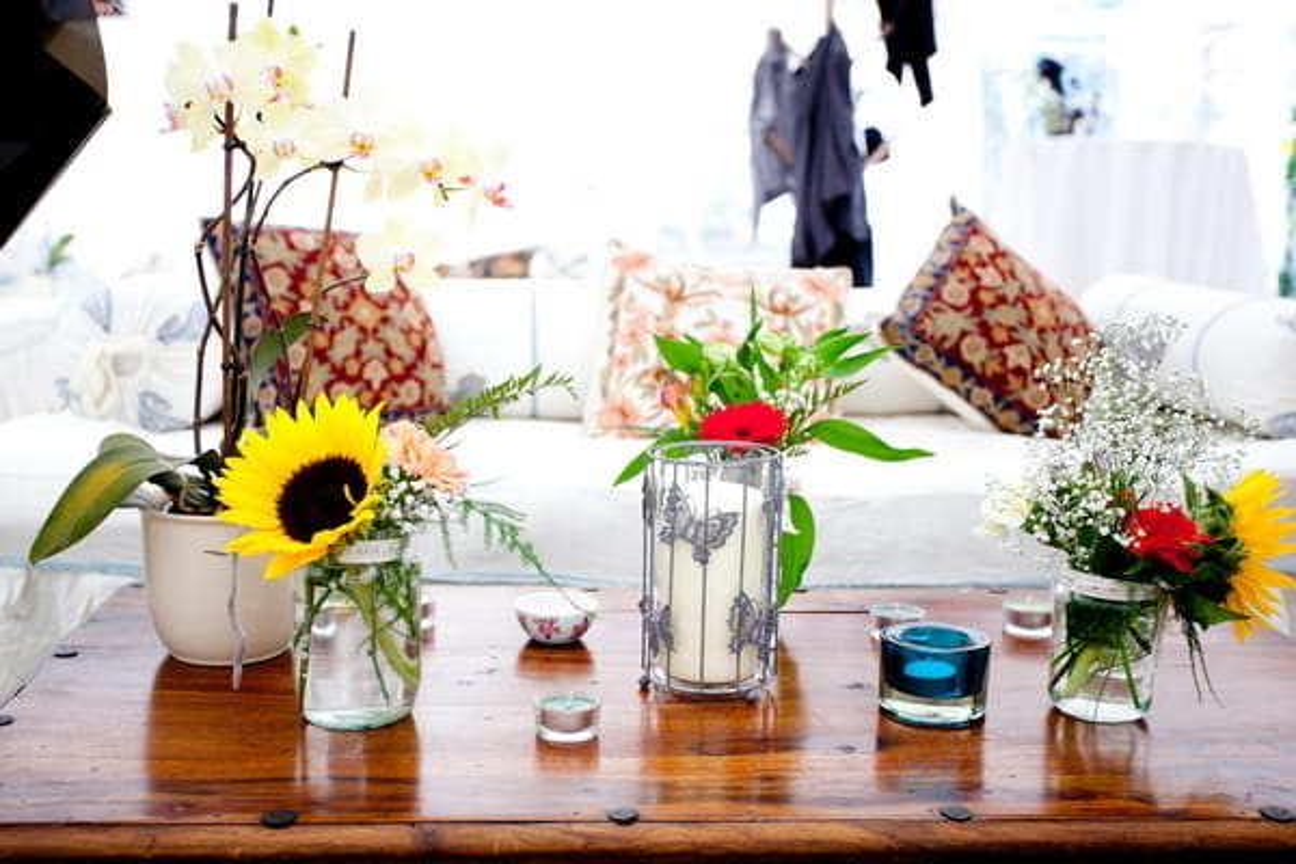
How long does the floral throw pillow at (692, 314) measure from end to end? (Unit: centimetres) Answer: 39.4 centimetres
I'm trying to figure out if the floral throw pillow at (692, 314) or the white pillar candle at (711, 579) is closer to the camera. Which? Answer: the white pillar candle
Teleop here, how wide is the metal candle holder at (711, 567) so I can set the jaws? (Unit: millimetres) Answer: 118 millimetres
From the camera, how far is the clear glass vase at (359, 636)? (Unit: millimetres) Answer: 1837 millimetres
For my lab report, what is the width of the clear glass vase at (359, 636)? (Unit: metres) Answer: 0.104 metres
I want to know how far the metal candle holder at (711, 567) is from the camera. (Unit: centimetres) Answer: 191.8 centimetres
